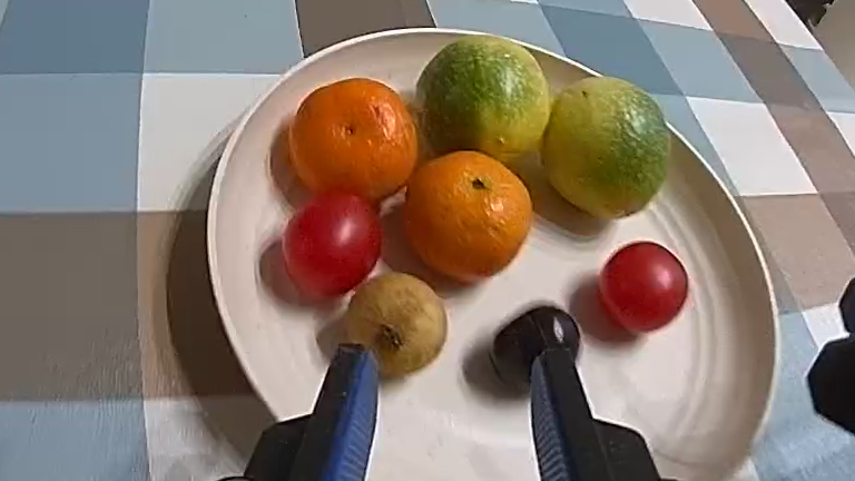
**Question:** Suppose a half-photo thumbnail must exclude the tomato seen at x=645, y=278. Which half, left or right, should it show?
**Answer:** left

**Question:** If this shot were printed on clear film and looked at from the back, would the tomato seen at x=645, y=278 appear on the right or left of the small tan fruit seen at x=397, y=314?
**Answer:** left

